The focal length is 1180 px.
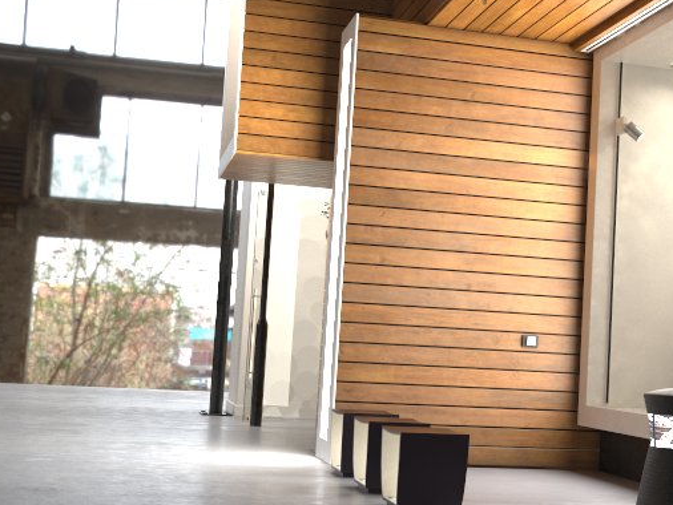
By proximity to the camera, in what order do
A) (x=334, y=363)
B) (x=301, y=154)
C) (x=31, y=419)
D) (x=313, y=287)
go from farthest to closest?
1. (x=313, y=287)
2. (x=31, y=419)
3. (x=301, y=154)
4. (x=334, y=363)

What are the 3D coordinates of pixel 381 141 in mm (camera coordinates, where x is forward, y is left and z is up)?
(8130, -310, 765)

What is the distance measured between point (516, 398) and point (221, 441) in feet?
8.07

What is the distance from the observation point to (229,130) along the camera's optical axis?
34.8 ft

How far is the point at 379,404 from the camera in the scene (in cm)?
800

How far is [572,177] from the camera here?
836cm

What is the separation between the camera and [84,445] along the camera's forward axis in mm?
8435

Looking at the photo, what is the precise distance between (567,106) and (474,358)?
1939mm

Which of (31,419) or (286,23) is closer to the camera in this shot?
(286,23)

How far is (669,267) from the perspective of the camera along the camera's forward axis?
325 inches

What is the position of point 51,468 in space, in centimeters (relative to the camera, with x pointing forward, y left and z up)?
(694, 162, -124)

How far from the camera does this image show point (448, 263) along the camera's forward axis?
8150 millimetres

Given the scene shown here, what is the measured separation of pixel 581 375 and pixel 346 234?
1935 mm

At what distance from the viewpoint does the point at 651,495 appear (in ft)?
13.3

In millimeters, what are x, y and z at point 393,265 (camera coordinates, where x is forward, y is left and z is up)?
(8084, -390, -87)

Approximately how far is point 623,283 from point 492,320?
97 cm

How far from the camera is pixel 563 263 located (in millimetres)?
8297

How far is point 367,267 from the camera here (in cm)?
805

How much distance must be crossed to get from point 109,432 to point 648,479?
6.35 metres

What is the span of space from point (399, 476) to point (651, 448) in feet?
5.70

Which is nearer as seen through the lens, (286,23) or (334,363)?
(334,363)

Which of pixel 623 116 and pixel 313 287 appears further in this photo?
pixel 313 287

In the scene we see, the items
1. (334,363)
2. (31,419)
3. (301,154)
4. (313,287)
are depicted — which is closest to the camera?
(334,363)
